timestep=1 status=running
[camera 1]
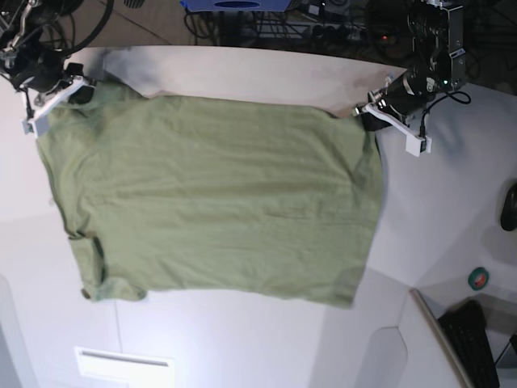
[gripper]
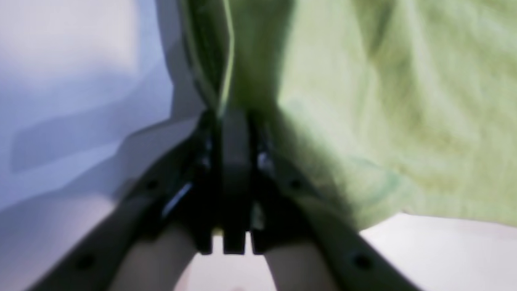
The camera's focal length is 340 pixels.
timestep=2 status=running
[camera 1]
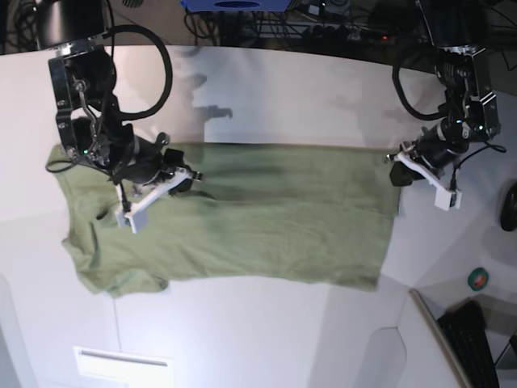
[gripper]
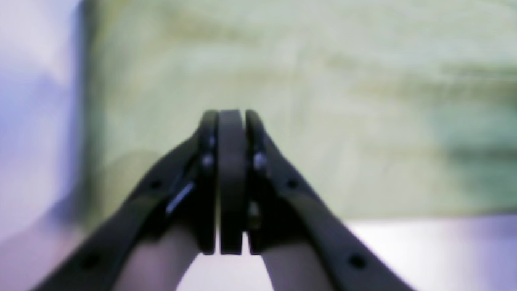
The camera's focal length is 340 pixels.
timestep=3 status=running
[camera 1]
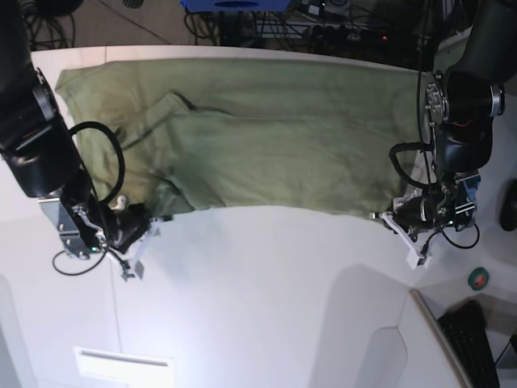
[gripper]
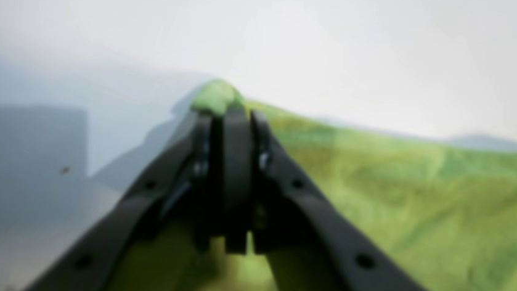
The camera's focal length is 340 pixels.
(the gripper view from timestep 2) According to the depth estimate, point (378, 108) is 22 cm from the camera.
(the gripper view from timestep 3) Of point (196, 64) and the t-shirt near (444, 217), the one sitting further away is the t-shirt near (444, 217).
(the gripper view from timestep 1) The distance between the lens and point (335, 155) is 12 cm.
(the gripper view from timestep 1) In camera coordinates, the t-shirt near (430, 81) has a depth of 16 cm.
